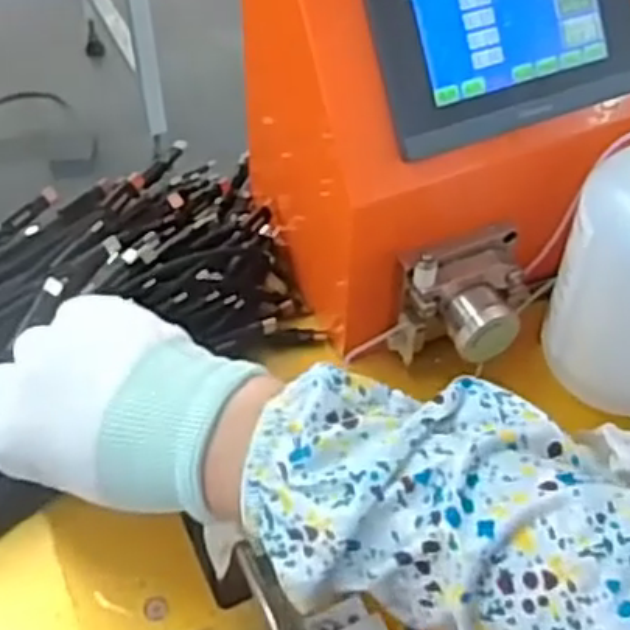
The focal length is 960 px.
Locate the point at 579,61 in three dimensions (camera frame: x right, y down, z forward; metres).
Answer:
(0.124, -0.119, 0.437)

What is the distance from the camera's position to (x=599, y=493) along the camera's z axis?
30.6 centimetres

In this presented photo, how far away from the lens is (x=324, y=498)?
32.3 centimetres

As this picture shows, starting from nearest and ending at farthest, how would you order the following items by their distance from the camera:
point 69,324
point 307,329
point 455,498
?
point 455,498 < point 69,324 < point 307,329

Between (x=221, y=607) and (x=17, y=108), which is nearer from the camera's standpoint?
(x=221, y=607)

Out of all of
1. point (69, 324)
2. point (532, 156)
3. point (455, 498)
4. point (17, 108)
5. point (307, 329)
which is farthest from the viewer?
point (17, 108)

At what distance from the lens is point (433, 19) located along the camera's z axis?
1.338 feet

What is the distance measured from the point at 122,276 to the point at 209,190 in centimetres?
9.2

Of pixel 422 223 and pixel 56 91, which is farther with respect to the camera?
pixel 56 91

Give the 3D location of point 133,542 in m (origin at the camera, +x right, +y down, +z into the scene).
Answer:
(-0.078, 0.097, 0.433)

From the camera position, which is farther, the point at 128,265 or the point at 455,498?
the point at 128,265

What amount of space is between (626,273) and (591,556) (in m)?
0.169

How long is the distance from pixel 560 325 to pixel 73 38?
5.133 feet

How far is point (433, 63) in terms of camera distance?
16.18 inches

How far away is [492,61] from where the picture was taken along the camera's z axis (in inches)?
16.59

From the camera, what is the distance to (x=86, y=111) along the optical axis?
1872 mm

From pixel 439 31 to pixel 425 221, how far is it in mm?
87

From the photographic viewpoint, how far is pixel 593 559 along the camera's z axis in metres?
0.290

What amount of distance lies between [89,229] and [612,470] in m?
0.272

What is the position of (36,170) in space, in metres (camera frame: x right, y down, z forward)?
(-0.469, -0.245, 1.632)

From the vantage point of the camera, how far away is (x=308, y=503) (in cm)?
32.5

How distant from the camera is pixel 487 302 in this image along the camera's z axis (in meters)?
0.463
